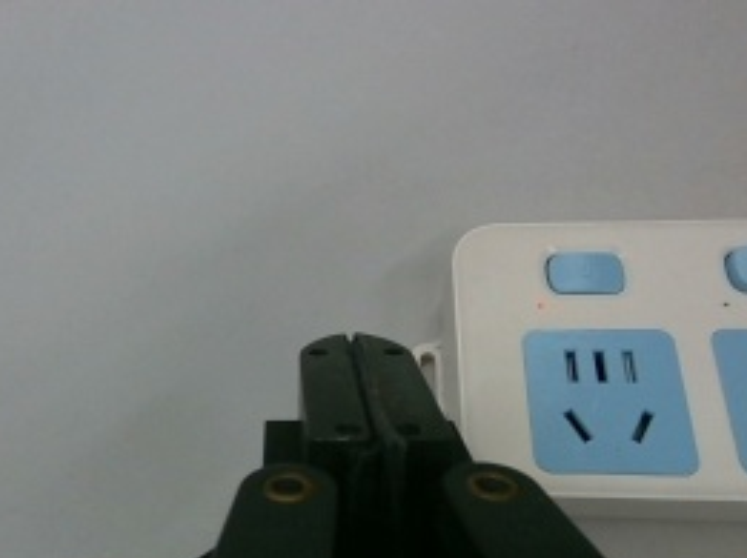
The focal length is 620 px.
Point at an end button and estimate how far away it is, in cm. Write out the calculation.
Position in the image: (585, 273)
Edge pixels: (545, 273), (622, 273)
Apparent span = 622 - 545 = 77 px
Real span ~ 1.9 cm
Distance = focal length * real span / apparent span = 620 * 1.9 / 77 = 15.3 cm
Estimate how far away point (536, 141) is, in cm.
21.0
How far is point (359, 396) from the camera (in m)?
0.092
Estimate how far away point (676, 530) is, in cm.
15.6
